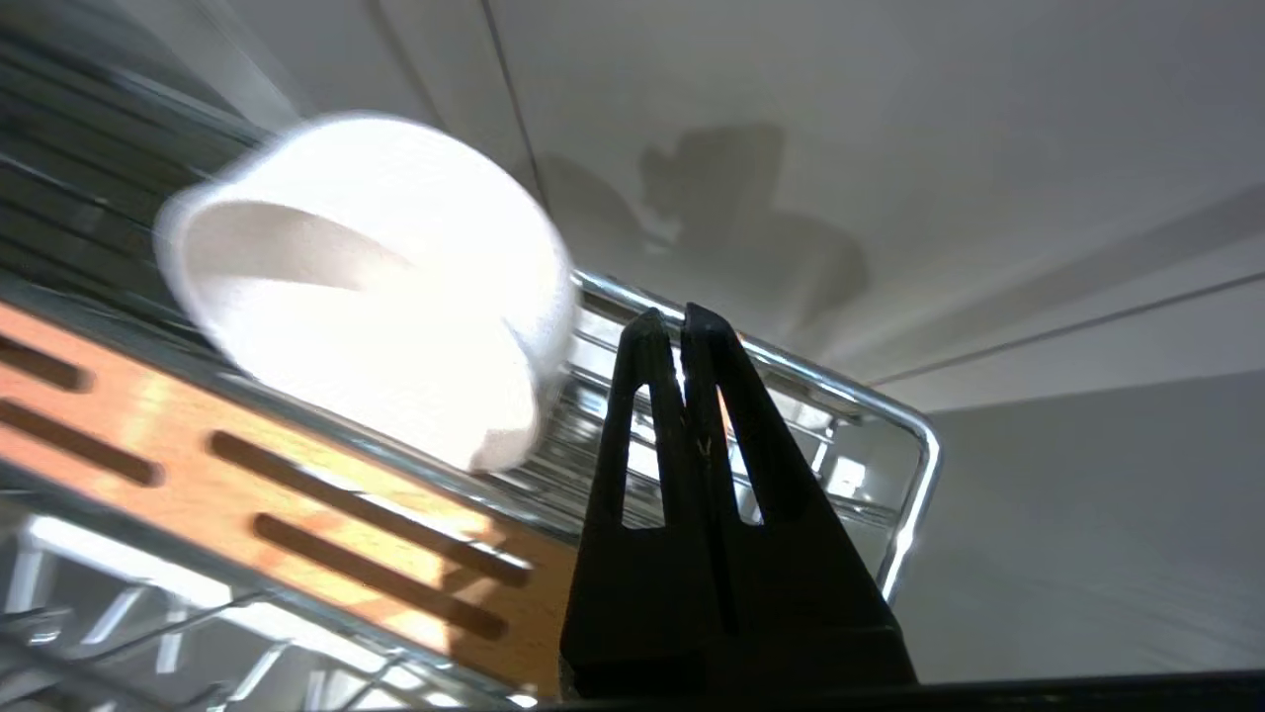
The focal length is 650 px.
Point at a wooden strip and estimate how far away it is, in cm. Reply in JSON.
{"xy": [142, 411], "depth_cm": 20.8}
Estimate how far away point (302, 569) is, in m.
0.197
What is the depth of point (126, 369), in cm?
21.1
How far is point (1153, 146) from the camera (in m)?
0.204
